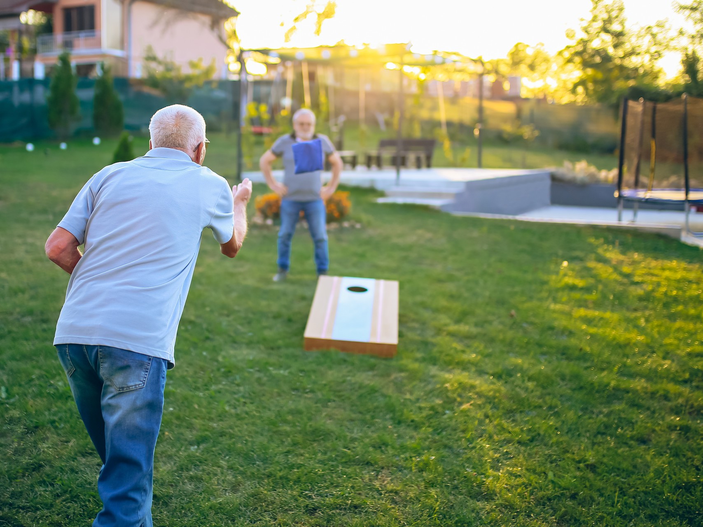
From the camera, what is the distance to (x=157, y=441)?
3553 mm

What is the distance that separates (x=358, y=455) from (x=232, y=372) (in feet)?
4.79

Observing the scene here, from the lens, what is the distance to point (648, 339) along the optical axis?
213 inches

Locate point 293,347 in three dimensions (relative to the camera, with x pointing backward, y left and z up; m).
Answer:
(-5.13, 0.49, -0.71)

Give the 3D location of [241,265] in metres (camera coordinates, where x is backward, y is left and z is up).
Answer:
(-7.74, 1.40, -0.02)

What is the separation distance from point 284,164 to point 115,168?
4.47m

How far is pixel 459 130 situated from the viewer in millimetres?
28090

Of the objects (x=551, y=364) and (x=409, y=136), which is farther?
(x=409, y=136)

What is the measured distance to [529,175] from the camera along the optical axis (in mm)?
15203

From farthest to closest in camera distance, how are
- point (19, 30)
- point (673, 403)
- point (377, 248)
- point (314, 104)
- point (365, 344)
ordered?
point (19, 30) → point (314, 104) → point (377, 248) → point (365, 344) → point (673, 403)

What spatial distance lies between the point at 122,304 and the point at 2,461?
69.8 inches

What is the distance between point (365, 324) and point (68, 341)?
3.26m

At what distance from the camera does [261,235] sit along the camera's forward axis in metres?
9.49

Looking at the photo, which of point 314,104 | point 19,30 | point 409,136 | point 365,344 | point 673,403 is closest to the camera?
point 673,403

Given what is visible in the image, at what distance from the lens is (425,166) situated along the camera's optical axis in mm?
17282

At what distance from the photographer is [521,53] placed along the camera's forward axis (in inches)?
1476

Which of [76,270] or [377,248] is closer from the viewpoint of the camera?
[76,270]

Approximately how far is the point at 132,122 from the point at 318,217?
19.6 meters

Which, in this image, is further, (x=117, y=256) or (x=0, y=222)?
(x=0, y=222)

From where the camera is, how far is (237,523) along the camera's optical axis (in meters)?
2.87

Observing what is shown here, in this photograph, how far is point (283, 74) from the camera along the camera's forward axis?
84.8 ft

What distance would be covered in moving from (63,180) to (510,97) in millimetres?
23003

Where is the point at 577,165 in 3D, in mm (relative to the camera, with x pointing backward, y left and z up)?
(-16768, -6256, 2707)
